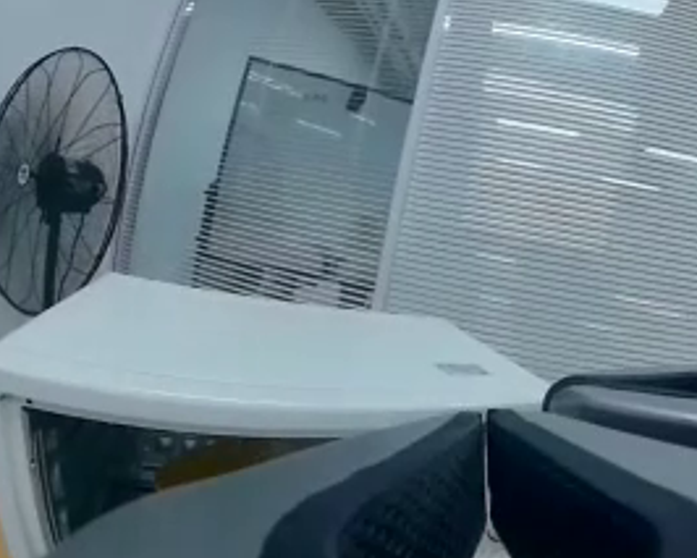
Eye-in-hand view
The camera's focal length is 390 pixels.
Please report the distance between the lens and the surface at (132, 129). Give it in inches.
About 57.9 in from the camera.

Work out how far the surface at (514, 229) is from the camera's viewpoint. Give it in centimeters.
It's about 96.9 cm away.

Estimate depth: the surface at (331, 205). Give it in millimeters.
1203 mm.

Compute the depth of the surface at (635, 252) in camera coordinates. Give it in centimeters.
84.8 cm.

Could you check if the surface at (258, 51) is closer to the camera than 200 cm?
Yes

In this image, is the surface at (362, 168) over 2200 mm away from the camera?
No

